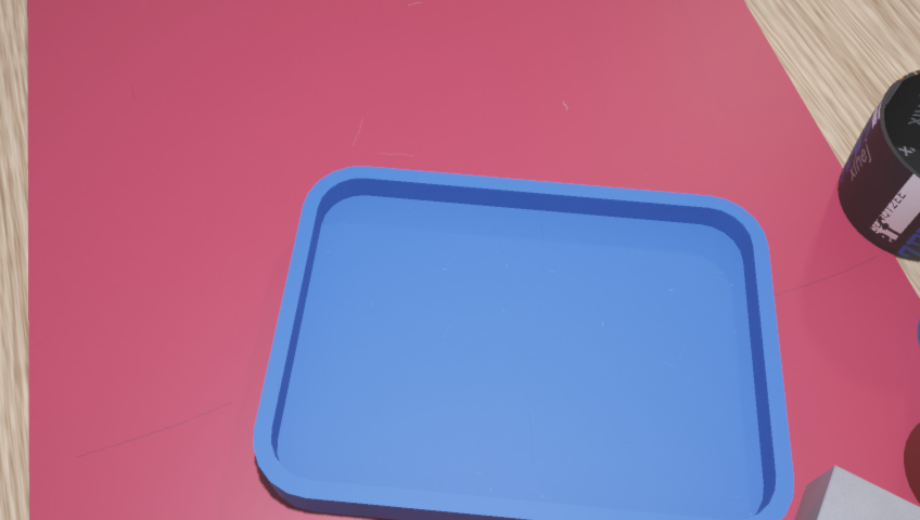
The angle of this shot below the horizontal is 60°.
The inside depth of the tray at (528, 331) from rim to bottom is 15 mm.
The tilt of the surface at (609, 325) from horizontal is 0°.
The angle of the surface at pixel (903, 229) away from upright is 5°.
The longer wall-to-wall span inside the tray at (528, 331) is 200 mm.
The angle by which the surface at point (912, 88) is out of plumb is 2°.
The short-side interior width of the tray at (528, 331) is 143 mm.
